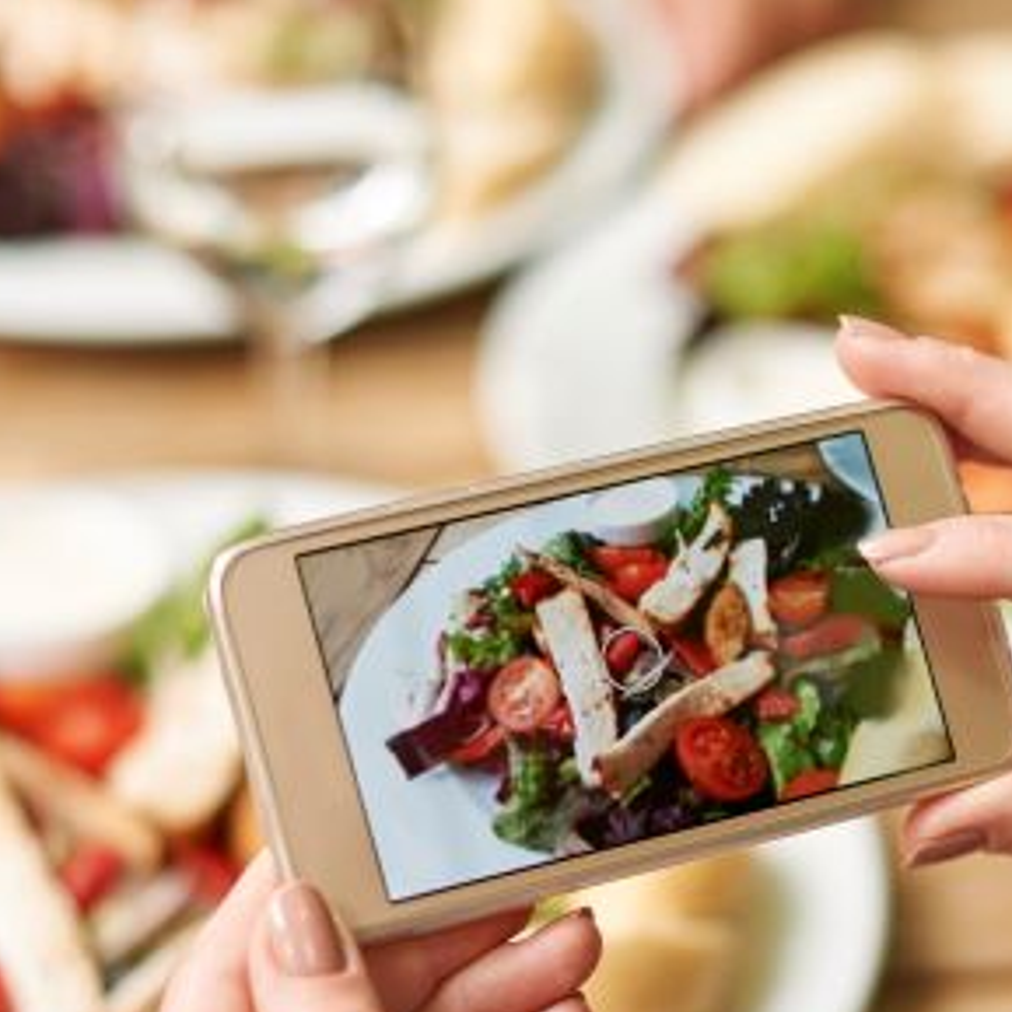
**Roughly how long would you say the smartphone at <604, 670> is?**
5.7 in

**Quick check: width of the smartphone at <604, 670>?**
3.1 in

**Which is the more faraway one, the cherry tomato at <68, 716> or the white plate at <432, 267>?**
the white plate

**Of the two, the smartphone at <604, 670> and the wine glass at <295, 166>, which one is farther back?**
the wine glass

